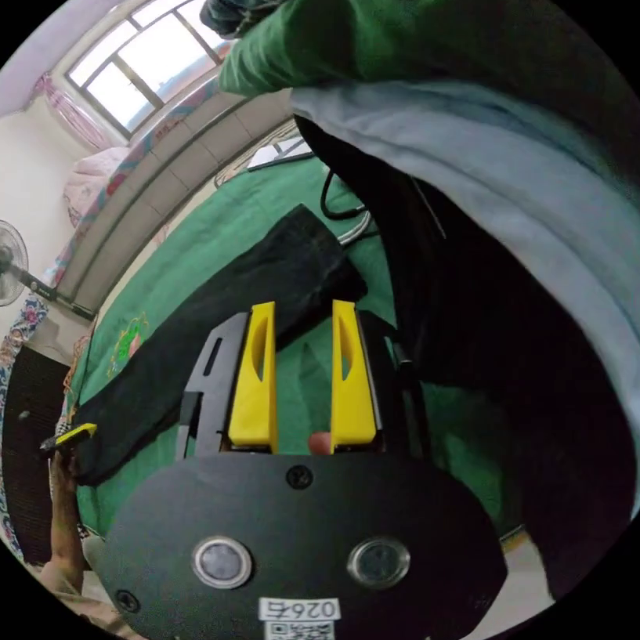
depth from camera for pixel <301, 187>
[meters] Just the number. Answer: 0.329
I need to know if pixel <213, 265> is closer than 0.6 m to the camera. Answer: Yes
